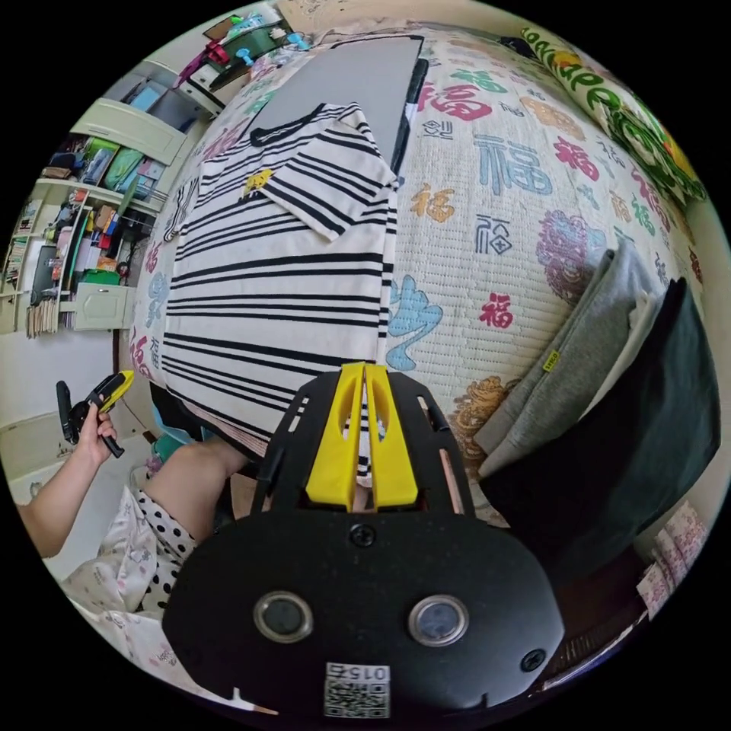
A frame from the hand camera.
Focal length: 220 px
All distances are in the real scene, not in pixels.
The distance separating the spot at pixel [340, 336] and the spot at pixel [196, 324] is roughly 0.44 m.
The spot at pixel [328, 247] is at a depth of 0.36 m.
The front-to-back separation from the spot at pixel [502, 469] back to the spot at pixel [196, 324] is 0.17 m.
